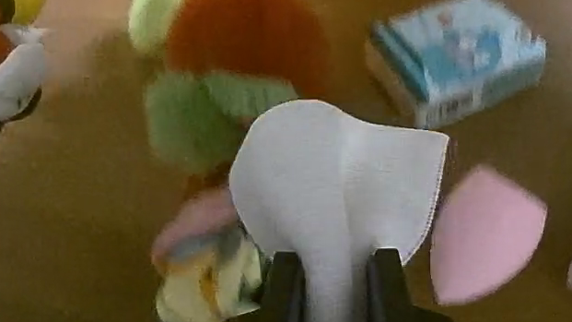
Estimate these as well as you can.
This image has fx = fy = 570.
If the robot turned its wrist camera as little as possible so that the tissue pack just slipped out of view, would it turn right or left? Format: JSON
=> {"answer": "left"}
Which side of the frame, right or left, holds the pink sponge? Format: JSON
=> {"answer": "right"}
From the middle of the image, which direction, left or right, should a sideways sweep go so that it meets the pink sponge on its way to the border? Format: JSON
=> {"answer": "right"}
